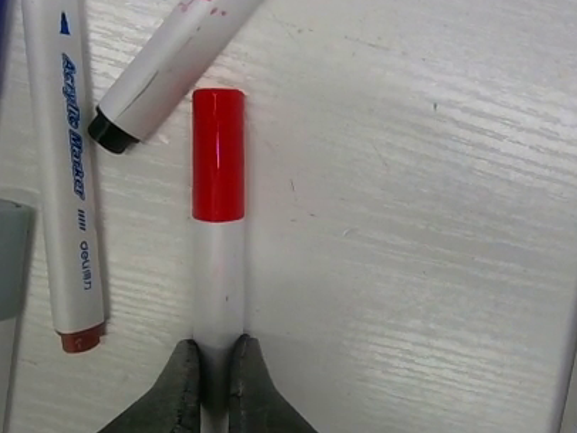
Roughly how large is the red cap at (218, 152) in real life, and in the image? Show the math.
Real size: about 2.9 cm
Opposite edges: (218, 90), (218, 222)
Size in pixels = 222 - 90 = 132 px
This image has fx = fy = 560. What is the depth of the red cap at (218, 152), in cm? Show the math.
Distance = focal length * real size / size in pixels = 560 * 2.9 / 132 = 12.3 cm
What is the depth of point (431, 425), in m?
0.15
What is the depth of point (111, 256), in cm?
14.5
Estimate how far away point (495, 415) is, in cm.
14.9
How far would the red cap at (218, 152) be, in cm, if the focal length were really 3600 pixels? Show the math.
Distance = focal length * real size / size in pixels = 3600 * 2.9 / 132 = 79.1 cm
